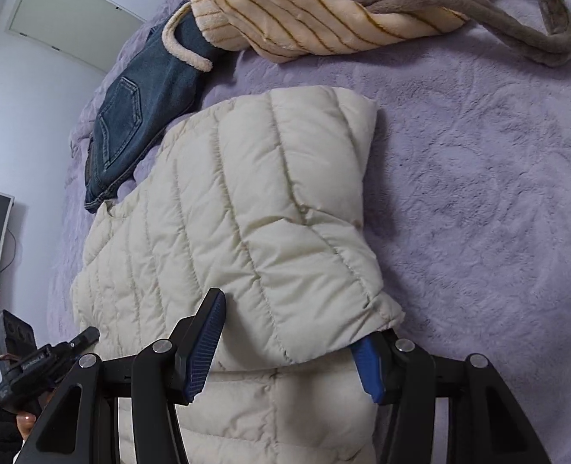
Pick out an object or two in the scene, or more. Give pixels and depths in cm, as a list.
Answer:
- jacket (246, 214): 13.1 cm

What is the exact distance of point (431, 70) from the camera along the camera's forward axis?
132 millimetres

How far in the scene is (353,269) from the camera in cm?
10.3

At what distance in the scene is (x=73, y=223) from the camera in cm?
61.9

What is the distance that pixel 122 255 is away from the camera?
0.21 m

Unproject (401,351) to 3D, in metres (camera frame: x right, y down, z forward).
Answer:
(0.038, 0.039, 0.075)

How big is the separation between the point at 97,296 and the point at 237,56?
34.1 cm

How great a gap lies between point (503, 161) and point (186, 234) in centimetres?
19.0

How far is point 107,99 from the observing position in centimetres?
37.1

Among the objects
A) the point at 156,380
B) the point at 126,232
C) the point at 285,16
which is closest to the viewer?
the point at 156,380

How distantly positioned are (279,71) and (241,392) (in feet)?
0.88

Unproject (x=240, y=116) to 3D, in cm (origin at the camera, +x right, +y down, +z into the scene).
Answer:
(-2.8, -7.3, 15.6)

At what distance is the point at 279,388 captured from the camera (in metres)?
0.12

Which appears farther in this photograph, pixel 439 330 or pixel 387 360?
pixel 439 330

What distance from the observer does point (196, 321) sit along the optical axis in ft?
0.31

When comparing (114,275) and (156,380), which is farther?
(114,275)

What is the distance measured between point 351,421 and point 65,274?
0.77 metres

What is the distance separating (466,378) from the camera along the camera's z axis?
0.06m
